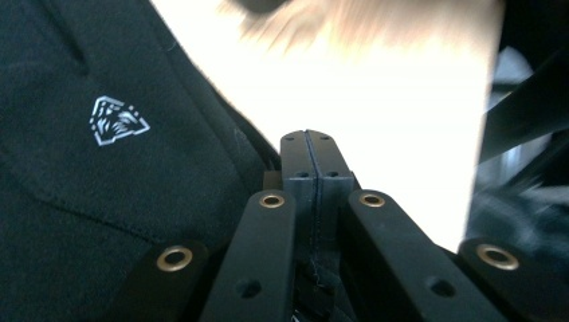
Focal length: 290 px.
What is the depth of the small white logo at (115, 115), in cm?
10.1
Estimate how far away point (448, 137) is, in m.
0.160
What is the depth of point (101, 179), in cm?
9.1
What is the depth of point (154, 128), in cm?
10.1
